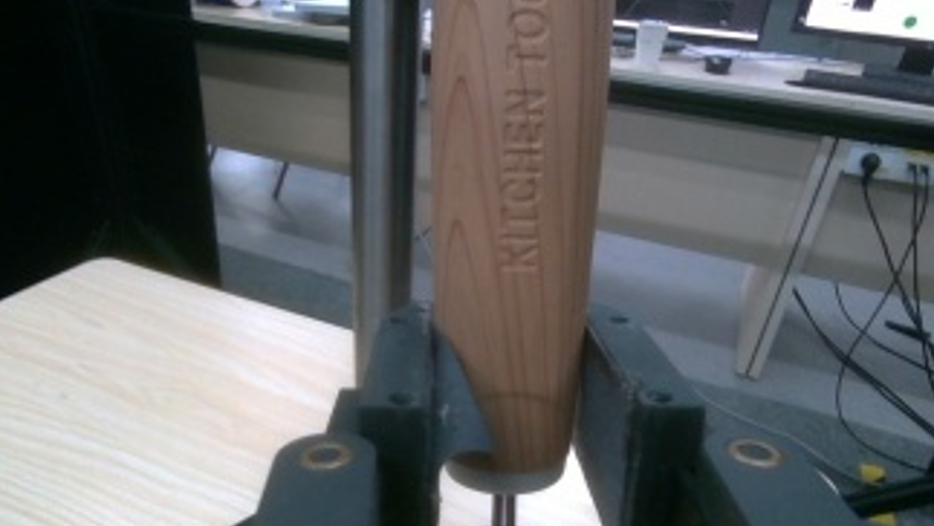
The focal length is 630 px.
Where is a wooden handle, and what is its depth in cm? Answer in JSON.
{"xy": [519, 15], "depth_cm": 8.0}
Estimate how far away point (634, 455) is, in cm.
7.6
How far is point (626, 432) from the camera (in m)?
0.078
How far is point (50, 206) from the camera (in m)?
1.304
